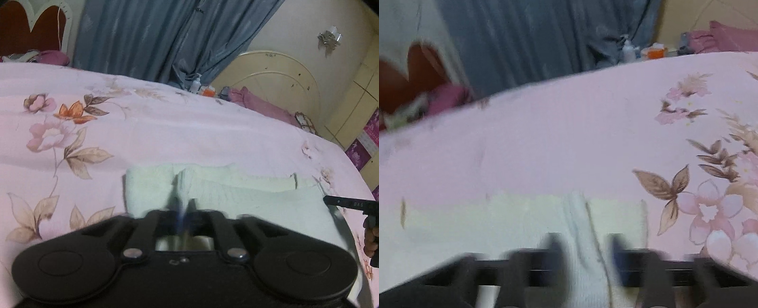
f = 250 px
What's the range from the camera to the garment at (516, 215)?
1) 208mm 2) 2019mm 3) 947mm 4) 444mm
1) 208mm
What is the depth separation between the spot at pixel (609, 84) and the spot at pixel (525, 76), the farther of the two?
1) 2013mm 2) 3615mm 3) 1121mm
3) 1121mm
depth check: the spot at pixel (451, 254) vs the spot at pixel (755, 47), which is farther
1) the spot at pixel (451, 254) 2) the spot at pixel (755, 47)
2) the spot at pixel (755, 47)
